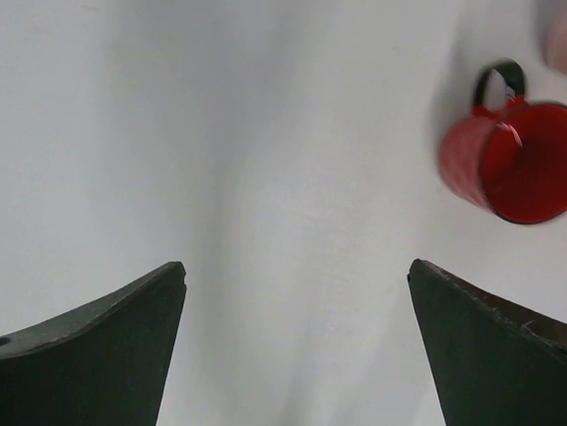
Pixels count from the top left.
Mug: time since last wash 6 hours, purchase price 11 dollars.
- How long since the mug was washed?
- 6 hours
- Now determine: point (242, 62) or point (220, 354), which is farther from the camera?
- Point (220, 354)
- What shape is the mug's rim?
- The mug's rim is round.
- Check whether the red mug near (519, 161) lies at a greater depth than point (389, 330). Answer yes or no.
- No
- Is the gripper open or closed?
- The gripper is open.
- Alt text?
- Red mug near an open gripper
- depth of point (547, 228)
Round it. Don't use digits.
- Thirty-six centimetres
